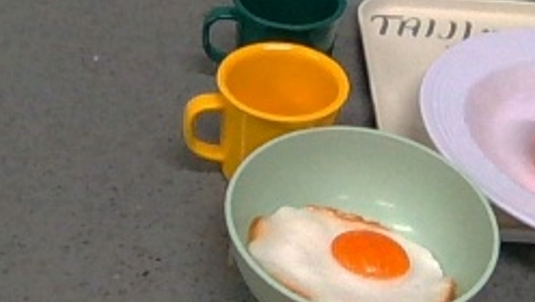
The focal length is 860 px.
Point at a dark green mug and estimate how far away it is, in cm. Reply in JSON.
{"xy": [285, 5], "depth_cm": 60.4}
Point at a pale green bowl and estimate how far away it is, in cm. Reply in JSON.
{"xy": [372, 173], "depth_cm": 47.4}
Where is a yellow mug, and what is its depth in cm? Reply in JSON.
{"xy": [279, 87], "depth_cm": 52.3}
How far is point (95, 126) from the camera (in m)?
0.564
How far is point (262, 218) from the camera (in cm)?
45.4
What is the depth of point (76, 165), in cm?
53.1
